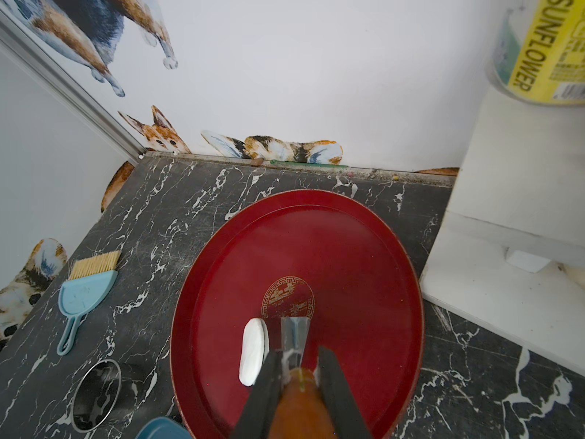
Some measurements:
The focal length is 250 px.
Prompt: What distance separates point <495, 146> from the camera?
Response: 14.8 centimetres

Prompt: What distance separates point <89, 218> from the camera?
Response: 61.4 centimetres

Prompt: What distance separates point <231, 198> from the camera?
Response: 45.3 centimetres

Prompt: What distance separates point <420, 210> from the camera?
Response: 31.4 centimetres

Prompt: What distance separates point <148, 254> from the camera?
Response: 45.6 centimetres

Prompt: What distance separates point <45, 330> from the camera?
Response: 45.0 centimetres

